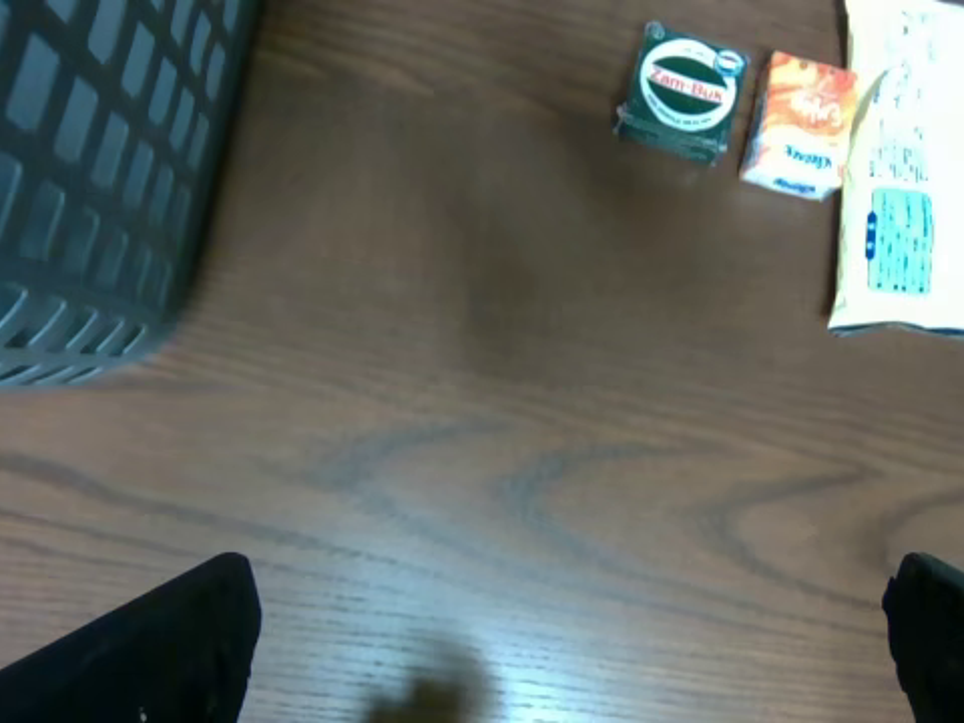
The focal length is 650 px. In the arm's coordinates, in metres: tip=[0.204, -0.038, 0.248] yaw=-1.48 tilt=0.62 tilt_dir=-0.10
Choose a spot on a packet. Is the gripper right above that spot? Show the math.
Packet: pixel (944, 179)
Where the gripper would land: (499, 499)
Offset right in the picture ~ 0.242 m
Offset up in the picture ~ 0.179 m
Picture right, in the arm's axes = (cos(yaw), sin(yaw)) = (cos(-1.48), sin(-1.48)) = (0.091, -0.996)
Picture up, in the arm's axes = (-sin(yaw), cos(yaw)) = (0.996, 0.091)
Move = offset right * picture right + offset up * picture up = 0.242 * (0.091, -0.996) + 0.179 * (0.996, 0.091) = (0.200, -0.225) m
New position = tip + move = (0.204, -0.038) + (0.200, -0.225) = (0.404, -0.263) m
Distance to move = sqrt(0.200**2 + (-0.225)**2) = 0.301 m
Lined up (within 0.02 m)? 0.301 >= 0.02, so no
